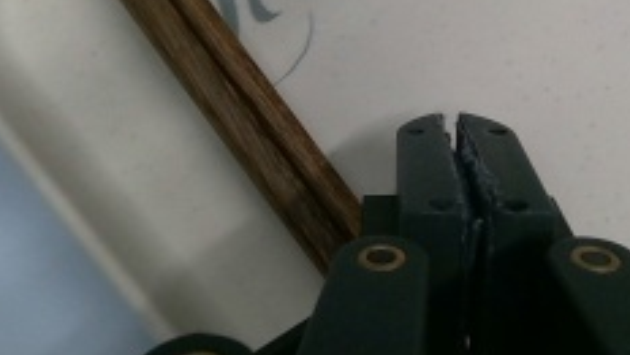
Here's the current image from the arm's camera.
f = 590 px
Of point (617, 128) and point (533, 264), nearest the camera position is point (533, 264).
The distance between the camera and the chopsticks at (191, 47) comes out to 11.8 cm.
The distance from the camera to point (598, 234) is 11.3 cm.
From the viewpoint of this photo, point (126, 79) is 12.1 cm away.
Measured point to point, the chopsticks at (191, 47) and point (533, 264) are 7.8 cm apart.
